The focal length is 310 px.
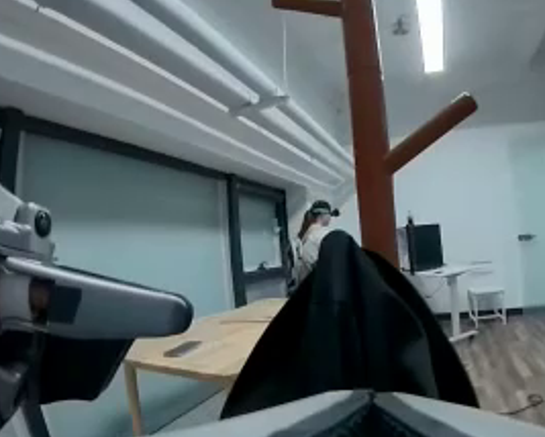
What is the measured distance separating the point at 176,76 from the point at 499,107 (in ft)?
13.150

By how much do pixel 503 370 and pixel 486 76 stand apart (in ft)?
12.750

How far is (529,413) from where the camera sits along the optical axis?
3.960 feet

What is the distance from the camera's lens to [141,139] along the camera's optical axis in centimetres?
194.3

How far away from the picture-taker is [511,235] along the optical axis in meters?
3.135

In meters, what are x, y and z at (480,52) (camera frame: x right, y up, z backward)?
(2.536, 2.273, -3.140)

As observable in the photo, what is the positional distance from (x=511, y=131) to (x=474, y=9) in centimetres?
172.3

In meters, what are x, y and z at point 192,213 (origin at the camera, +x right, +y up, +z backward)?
(-0.623, 0.043, -2.481)

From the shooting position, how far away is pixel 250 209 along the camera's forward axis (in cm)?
311.0

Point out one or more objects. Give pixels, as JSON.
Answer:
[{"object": "clothing", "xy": [352, 321]}]

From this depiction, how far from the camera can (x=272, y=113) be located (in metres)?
2.168

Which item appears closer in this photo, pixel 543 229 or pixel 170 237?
pixel 170 237

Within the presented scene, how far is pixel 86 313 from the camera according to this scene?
156mm

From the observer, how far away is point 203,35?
1355 millimetres

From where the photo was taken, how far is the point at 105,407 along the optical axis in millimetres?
1566

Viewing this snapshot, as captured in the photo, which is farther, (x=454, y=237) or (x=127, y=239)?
(x=454, y=237)

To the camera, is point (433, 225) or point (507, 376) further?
point (433, 225)

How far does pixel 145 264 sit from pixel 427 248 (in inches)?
103.73
